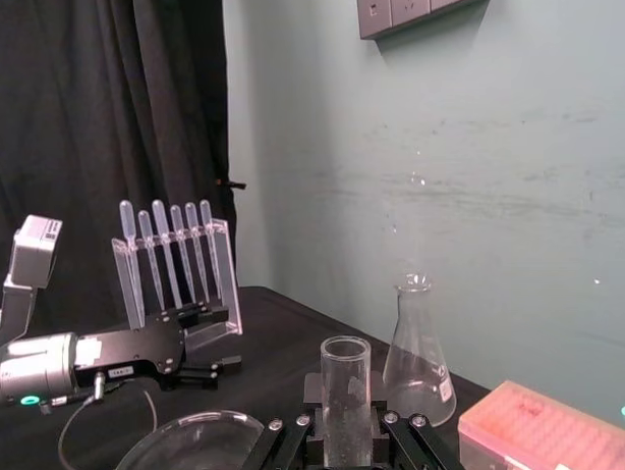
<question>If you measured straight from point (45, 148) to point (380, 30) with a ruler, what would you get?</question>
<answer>The 3D distance between point (45, 148) and point (380, 30) comes to 88.2 centimetres.</answer>
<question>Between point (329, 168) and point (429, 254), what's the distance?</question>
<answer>The distance of point (329, 168) from point (429, 254) is about 36.1 centimetres.</answer>
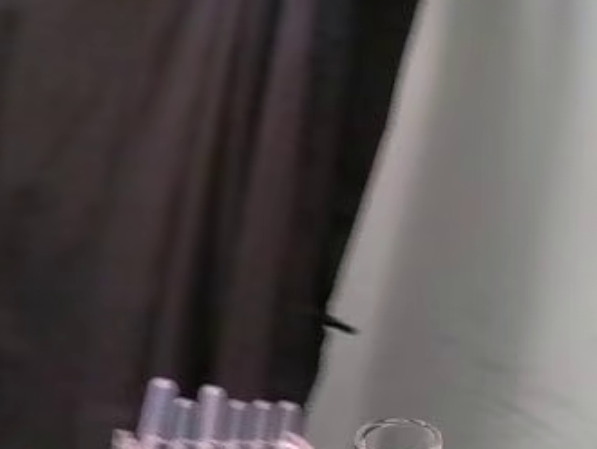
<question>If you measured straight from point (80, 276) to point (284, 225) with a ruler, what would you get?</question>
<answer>The 3D distance between point (80, 276) and point (284, 225) comes to 32.5 centimetres.</answer>
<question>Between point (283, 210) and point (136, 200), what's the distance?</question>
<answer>The distance of point (283, 210) from point (136, 200) is about 21.4 centimetres.</answer>
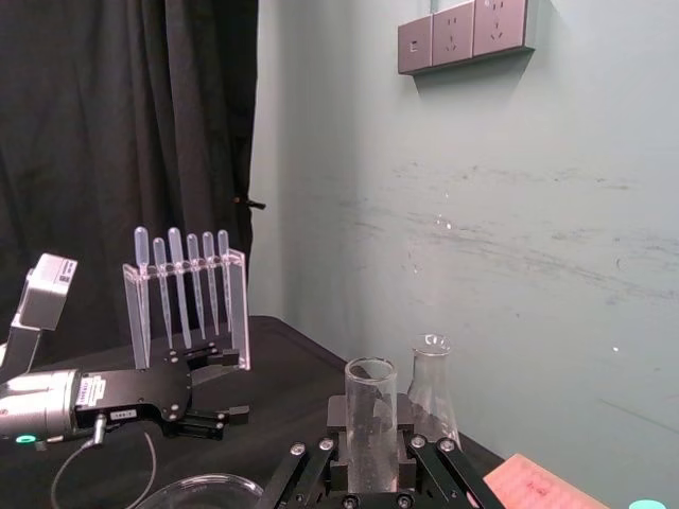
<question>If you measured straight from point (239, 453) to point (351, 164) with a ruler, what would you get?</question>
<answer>The 3D distance between point (239, 453) and point (351, 164) comes to 74.1 centimetres.</answer>
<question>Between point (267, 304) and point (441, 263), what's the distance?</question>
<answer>The distance of point (267, 304) from point (441, 263) is about 86.5 centimetres.</answer>
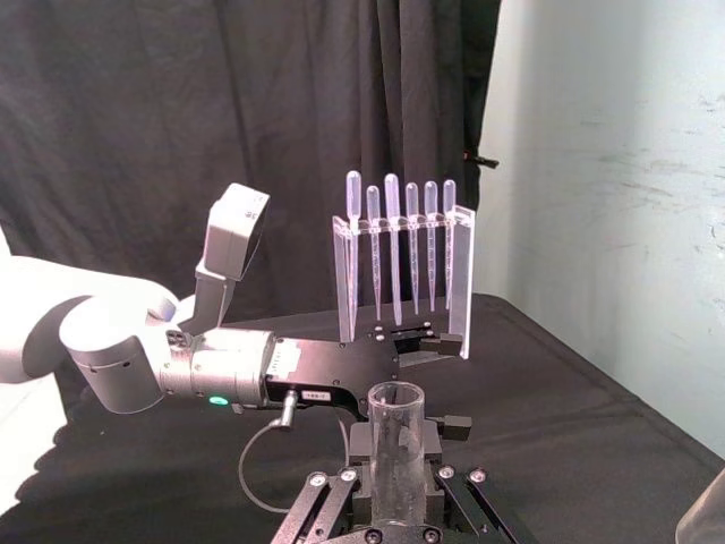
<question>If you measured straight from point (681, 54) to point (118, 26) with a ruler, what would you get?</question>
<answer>The 3D distance between point (681, 54) and point (118, 26) comes to 111.3 centimetres.</answer>
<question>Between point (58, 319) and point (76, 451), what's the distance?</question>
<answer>The distance of point (58, 319) from point (76, 451) is about 17.7 centimetres.</answer>
